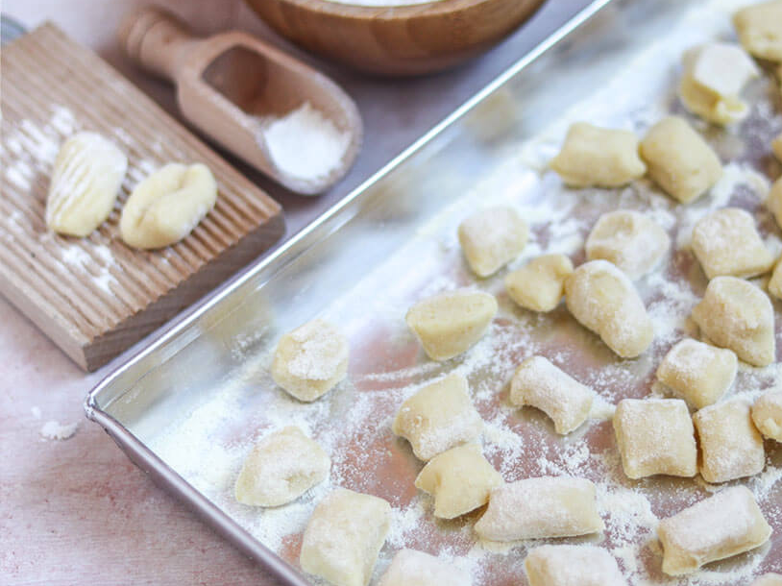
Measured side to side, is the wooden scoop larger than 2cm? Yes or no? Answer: yes
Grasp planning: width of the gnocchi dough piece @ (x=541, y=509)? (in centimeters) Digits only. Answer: 1.7
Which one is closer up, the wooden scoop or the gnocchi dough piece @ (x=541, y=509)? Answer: gnocchi dough piece
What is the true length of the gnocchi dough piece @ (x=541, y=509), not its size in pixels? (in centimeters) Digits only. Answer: 3.4
